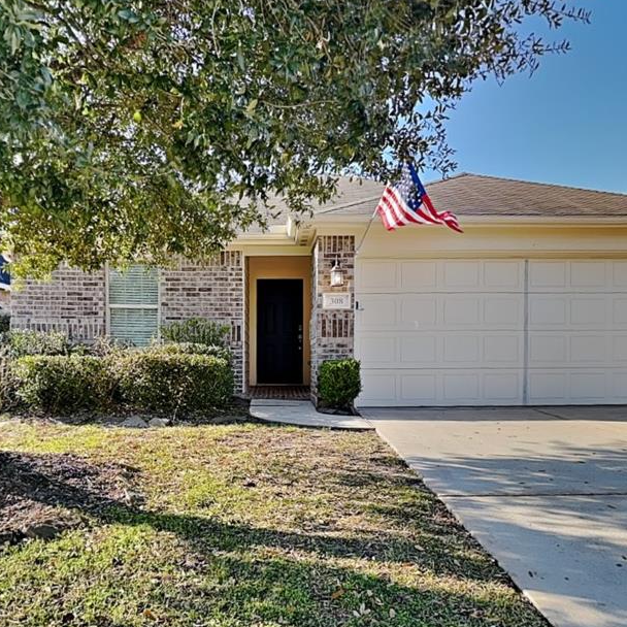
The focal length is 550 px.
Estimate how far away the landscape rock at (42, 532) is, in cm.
354.1
